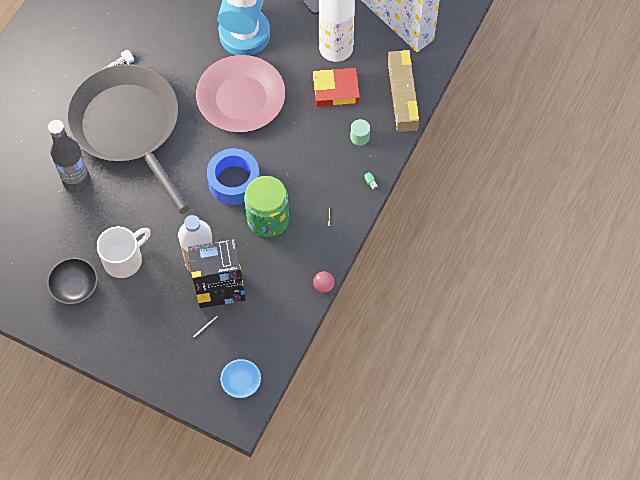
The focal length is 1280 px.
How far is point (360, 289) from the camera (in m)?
3.38
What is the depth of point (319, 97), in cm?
279.6
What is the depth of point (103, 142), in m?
2.78
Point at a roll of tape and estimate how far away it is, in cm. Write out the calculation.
Position in the image: (226, 162)
Endpoints: (217, 199), (245, 151)
Size in the image = sqrt((245 - 217)^2 + (199 - 151)^2) = 56 px
True size ≈ 11.9 cm
Distance from the camera = focal length * true size / size in the image = 1280 * 11.9 / 56 = 272.0 cm
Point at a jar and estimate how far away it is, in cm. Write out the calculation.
Position in the image: (267, 206)
Endpoints: (246, 208), (287, 204)
Size in the image = sqrt((287 - 246)^2 + (208 - 204)^2) = 41 px
True size ≈ 8.3 cm
Distance from the camera = focal length * true size / size in the image = 1280 * 8.3 / 41 = 259.1 cm
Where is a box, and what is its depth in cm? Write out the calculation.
Position in the image: (403, 91)
Endpoints: (398, 51), (408, 130)
Size in the image = sqrt((408 - 398)^2 + (130 - 51)^2) = 80 px
True size ≈ 18.4 cm
Distance from the camera = focal length * true size / size in the image = 1280 * 18.4 / 80 = 294.4 cm
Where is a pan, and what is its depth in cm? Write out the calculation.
Position in the image: (125, 118)
Endpoints: (124, 160), (171, 89)
Size in the image = sqrt((171 - 124)^2 + (160 - 89)^2) = 85 px
True size ≈ 18.9 cm
Distance from the camera = focal length * true size / size in the image = 1280 * 18.9 / 85 = 284.6 cm
